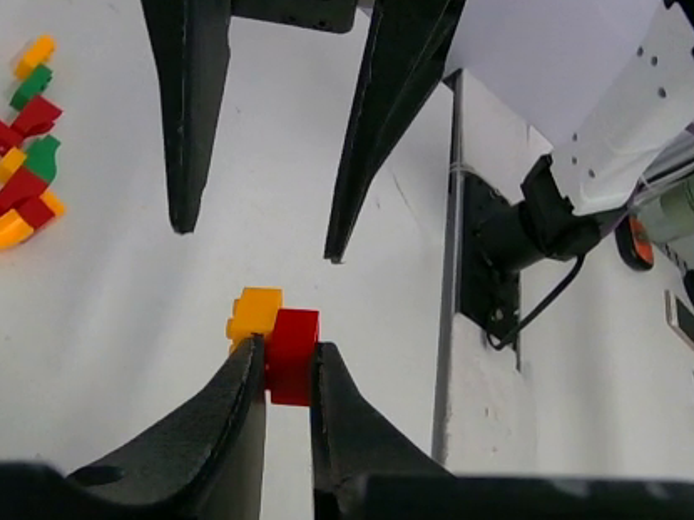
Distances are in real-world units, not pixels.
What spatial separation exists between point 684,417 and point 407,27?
888mm

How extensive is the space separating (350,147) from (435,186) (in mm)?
543

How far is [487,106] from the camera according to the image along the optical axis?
0.861m

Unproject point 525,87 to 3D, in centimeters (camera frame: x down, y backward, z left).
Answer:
(-22.5, -87.2, -23.3)

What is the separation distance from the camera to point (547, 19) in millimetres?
795

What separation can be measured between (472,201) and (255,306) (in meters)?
0.590

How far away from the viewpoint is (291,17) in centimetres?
20.6

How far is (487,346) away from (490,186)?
0.215 meters

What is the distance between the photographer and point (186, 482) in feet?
0.230

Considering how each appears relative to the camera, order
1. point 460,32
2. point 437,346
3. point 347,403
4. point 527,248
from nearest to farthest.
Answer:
point 347,403 < point 437,346 < point 527,248 < point 460,32

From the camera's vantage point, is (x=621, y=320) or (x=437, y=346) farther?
(x=621, y=320)

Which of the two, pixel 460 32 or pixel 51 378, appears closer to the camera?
pixel 51 378

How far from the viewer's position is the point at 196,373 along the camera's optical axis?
408mm

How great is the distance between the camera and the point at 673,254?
1149mm

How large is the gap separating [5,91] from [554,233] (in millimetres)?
454

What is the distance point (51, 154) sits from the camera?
15.28 inches

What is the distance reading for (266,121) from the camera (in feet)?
1.846

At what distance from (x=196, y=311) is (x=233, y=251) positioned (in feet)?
0.205

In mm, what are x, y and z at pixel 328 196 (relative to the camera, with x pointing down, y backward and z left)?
(-55, -575, 17)

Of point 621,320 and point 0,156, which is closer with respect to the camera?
point 0,156

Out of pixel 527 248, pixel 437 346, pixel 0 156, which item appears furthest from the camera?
pixel 527 248

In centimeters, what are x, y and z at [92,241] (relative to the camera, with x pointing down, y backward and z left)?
(-1.1, -39.9, 15.8)

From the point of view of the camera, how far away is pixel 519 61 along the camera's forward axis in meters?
0.843
